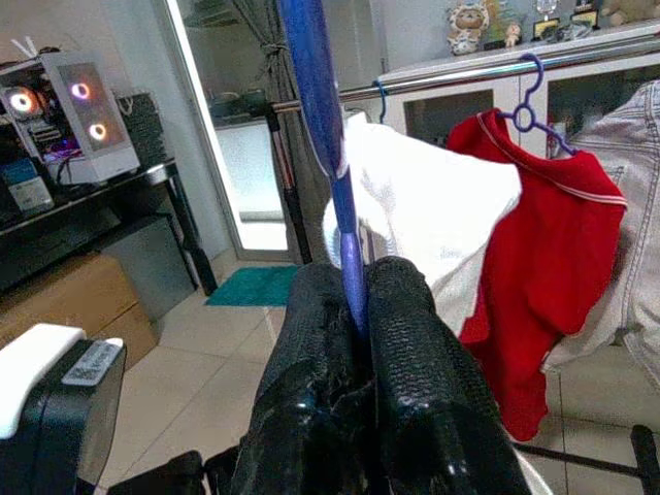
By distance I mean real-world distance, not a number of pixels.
Pixel (x=527, y=235) and pixel (x=647, y=260) are 15 centimeters apart.
Weighing pixel (x=481, y=15) against pixel (x=76, y=388) for camera distance, the nearer is pixel (x=76, y=388).
The range from the camera to pixel (x=647, y=260) is 55 centimeters.
The estimated depth of pixel (x=497, y=156) from the camera is 65 centimeters.
The camera is separated from pixel (x=548, y=286) by 61 centimeters.
Judging by eye, pixel (x=559, y=213) is 57 centimeters from the camera.
